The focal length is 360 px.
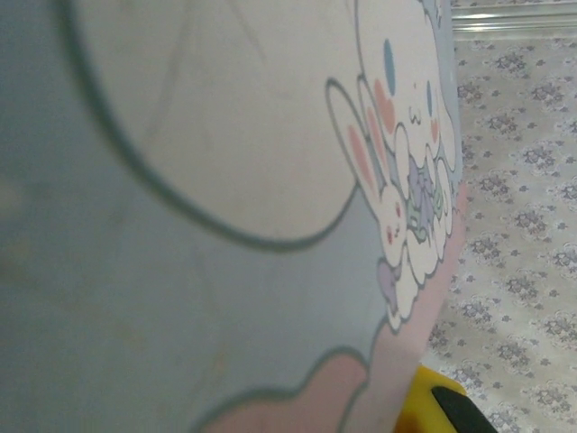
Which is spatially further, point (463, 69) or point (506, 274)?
point (463, 69)

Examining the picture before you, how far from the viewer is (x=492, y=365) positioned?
0.612m

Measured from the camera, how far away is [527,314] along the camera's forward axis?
0.604 meters

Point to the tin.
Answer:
[225,225]

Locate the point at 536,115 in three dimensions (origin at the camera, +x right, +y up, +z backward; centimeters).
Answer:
(44.0, 18.4, -63.0)

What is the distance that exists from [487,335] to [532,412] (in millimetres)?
137

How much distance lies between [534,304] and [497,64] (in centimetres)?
44.2

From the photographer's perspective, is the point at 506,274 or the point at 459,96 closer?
the point at 506,274

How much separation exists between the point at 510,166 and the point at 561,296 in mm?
238

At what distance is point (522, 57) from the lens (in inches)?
25.44

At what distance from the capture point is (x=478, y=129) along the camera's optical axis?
2.165 feet

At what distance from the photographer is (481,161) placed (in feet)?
2.142

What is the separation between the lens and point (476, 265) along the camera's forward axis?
637 mm

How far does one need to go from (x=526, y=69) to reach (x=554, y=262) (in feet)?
1.154

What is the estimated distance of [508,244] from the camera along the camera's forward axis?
0.625m

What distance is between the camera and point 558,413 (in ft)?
1.895

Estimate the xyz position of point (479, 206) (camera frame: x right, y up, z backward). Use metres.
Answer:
(0.342, 0.020, -0.646)
